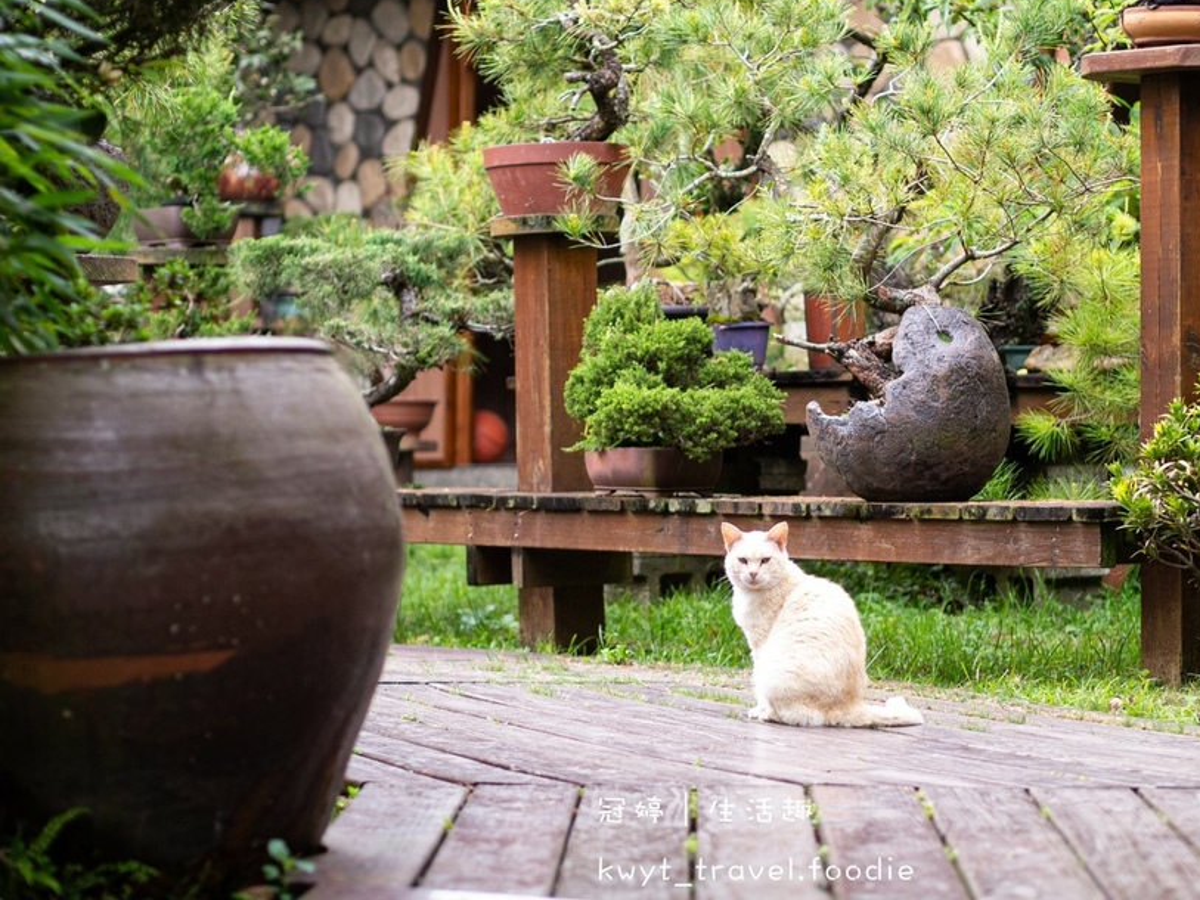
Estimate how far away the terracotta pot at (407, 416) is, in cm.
907.8
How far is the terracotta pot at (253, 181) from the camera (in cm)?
847.7
